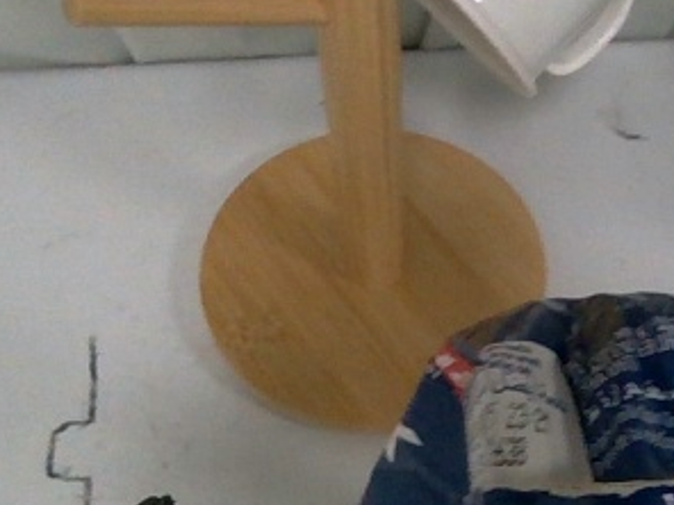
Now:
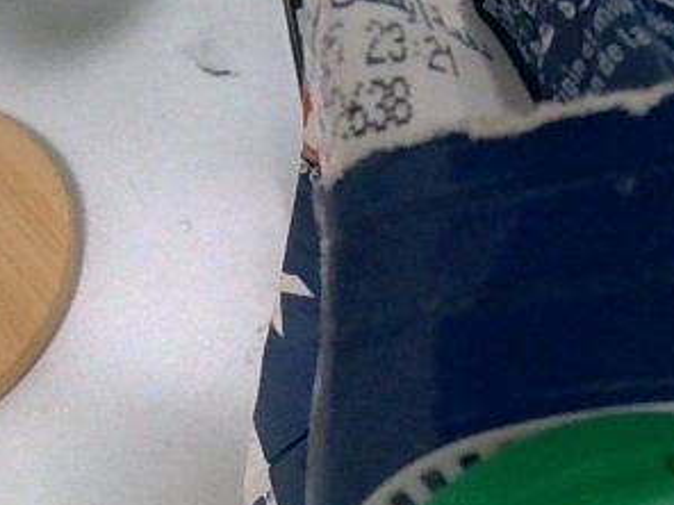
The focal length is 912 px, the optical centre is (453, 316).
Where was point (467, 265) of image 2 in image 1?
moved
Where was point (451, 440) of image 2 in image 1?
moved
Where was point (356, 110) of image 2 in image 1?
moved
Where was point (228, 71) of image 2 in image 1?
[638, 136]
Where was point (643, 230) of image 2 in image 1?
moved
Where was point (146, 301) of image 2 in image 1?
hidden
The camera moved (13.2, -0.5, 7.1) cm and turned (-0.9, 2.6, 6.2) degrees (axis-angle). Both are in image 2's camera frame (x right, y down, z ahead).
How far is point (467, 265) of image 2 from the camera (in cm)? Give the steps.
Match in image 1: it moved, so can't triangulate
Estimated depth ~ 6.2 cm
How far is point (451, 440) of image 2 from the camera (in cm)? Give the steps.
Match in image 1: it moved, so can't triangulate
Estimated depth ~ 6.2 cm
